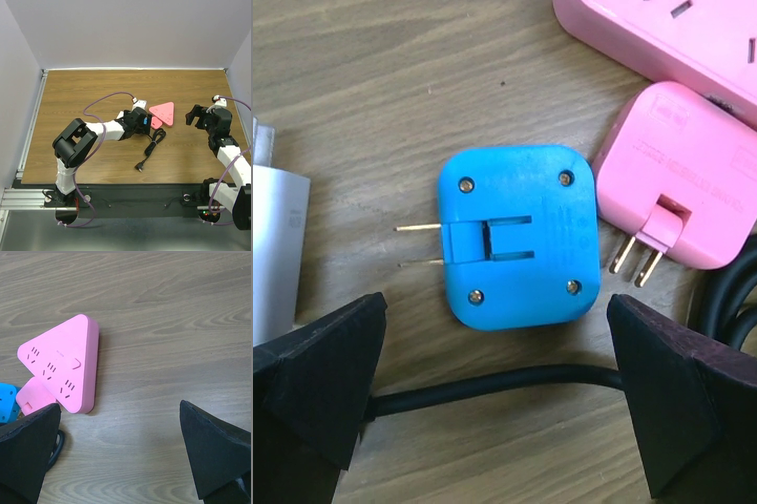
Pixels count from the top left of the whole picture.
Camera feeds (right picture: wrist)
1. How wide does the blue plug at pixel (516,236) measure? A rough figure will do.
About 0.06 meters, judging by the image.
